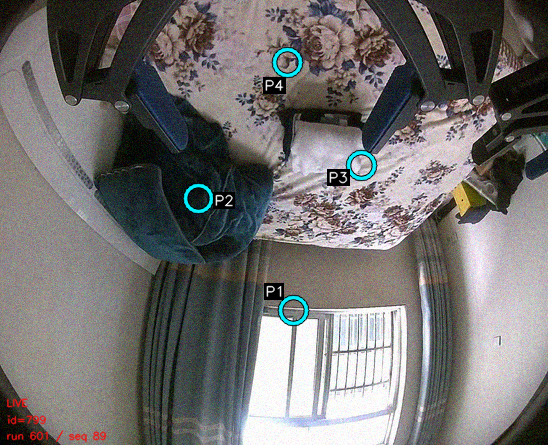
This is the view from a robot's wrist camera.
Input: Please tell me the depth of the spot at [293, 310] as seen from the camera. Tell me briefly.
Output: 175 centimetres, roughly.
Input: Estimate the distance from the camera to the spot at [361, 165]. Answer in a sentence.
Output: The camera is 87 centimetres from the spot at [361, 165].
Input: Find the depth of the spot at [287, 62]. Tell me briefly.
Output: 54 centimetres.
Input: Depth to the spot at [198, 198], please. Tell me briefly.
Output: 98 centimetres, roughly.
